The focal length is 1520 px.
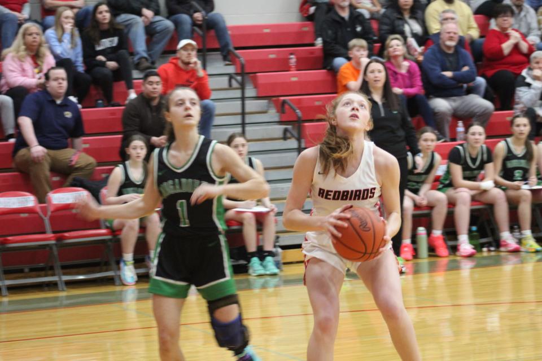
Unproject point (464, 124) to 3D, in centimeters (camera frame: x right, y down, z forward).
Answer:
(270, -78, 2111)

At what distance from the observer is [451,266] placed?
1636 cm

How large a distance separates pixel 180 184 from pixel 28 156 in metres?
8.62

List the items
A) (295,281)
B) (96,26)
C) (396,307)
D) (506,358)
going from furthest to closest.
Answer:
(96,26)
(295,281)
(506,358)
(396,307)

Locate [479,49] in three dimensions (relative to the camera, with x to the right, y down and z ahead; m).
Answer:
(3.14, -1.97, 22.81)

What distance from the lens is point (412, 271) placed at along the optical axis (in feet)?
52.1

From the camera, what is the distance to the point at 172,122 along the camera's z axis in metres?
8.27

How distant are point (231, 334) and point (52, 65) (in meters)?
10.6

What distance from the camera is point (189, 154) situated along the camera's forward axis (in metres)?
8.05

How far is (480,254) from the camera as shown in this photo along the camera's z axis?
59.0 feet

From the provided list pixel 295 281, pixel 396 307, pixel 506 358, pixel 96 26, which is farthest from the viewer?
pixel 96 26

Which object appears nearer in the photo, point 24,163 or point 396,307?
point 396,307

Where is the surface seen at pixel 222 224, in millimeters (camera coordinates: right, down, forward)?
(-263, 238, 8148)

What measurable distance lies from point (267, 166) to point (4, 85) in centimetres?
365

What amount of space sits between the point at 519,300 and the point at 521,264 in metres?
3.73

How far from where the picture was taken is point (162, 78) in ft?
60.0

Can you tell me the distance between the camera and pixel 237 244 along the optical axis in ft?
57.6

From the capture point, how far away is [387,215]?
820 centimetres

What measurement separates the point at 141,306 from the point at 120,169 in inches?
106

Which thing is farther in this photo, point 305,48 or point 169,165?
point 305,48

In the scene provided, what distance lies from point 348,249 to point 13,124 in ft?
35.4

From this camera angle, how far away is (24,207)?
1573 centimetres

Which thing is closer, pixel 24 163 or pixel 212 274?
pixel 212 274
